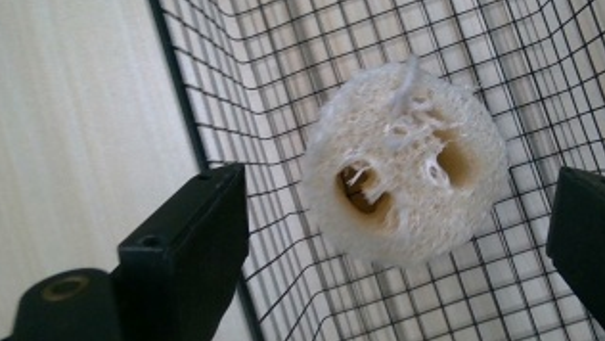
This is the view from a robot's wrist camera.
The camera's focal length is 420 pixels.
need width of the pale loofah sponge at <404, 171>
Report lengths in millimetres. Approximately 59 millimetres.
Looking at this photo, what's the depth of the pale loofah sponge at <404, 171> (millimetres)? Approximately 124 millimetres.
